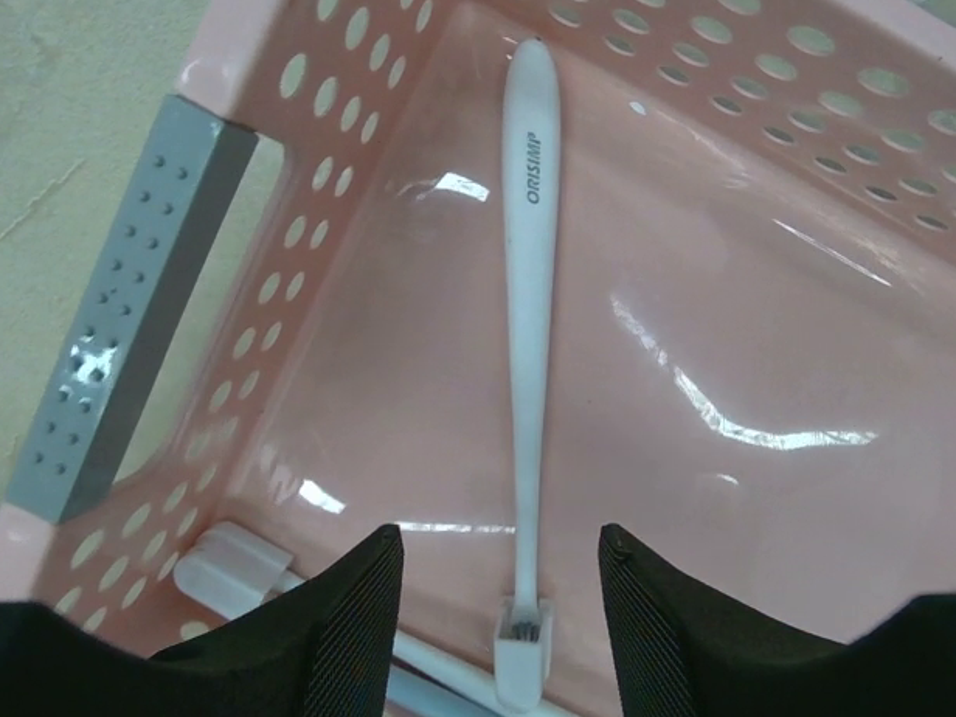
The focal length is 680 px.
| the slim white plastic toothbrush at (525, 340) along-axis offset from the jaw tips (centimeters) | 6 |
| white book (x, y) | No white book in this image. |
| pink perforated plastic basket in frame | Yes. |
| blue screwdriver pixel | No blue screwdriver in this image. |
